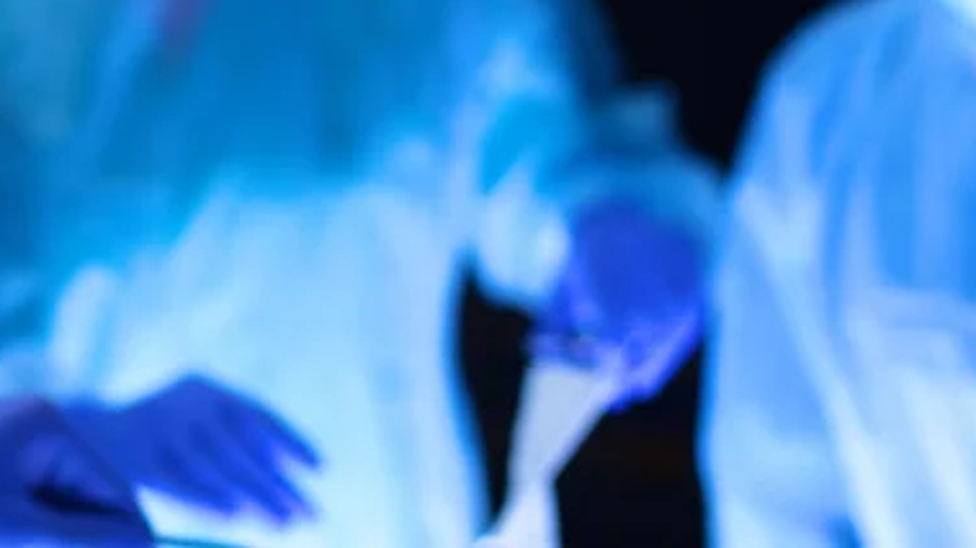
Query: How much is the distance from the spot at pixel 274,343 to the blue latex glove at 204,448?
Result: 0.23 m
Query: How far away does the blue latex glove at 204,448 sit from the point where this was shot?
Result: 1.18 m
Query: What's the distance to the spot at pixel 57,225 from the camera position?
Result: 1.39 m
Query: How far from the camera would you say the spot at pixel 274,343 is?
Result: 1.41 m
Query: how far apart the spot at pixel 37,335 and the spot at pixel 57,225
Result: 0.07 m
